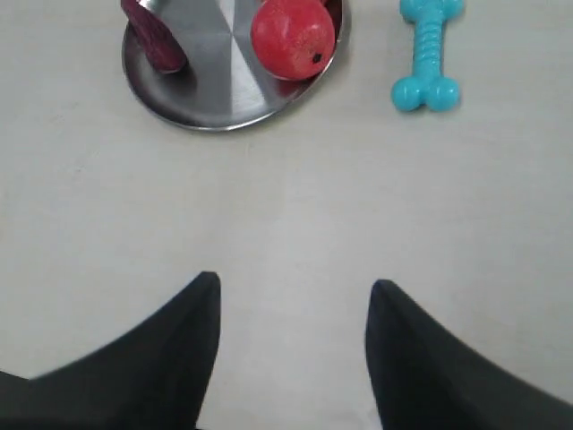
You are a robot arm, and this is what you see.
1. What's the camera's distance to the bone @ 429,54? Round it.
42 centimetres
2. Tell me the distance between the plate @ 216,99 and the bone @ 429,54. Round it.
22 centimetres
3. Does the camera see pixel 566,133 at a greater distance than the plate @ 216,99? Write 1 for yes and 0 for no.
0
4. When you look at this picture and think about how far things are from the camera, which would you say is nearer, pixel 108,47 or pixel 297,374?
pixel 297,374
